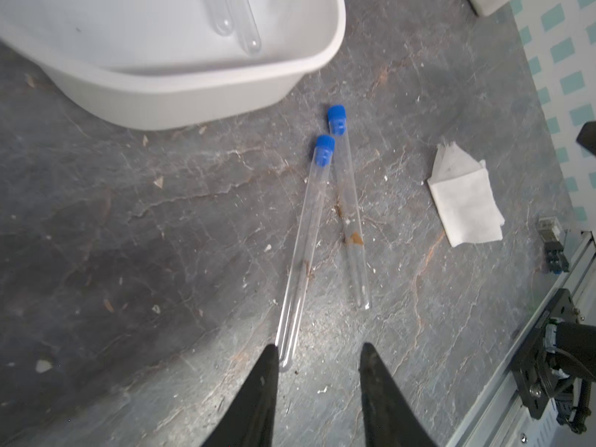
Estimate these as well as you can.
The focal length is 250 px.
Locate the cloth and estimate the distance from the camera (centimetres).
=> column 467, row 203, 25cm
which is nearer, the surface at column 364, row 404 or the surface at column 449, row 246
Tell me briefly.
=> The surface at column 364, row 404 is closer to the camera.
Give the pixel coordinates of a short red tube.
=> I can't spot any short red tube.
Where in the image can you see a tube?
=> column 304, row 251
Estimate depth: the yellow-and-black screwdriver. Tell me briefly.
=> I don't see a yellow-and-black screwdriver.
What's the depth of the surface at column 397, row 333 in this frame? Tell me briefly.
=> About 21cm from the camera.
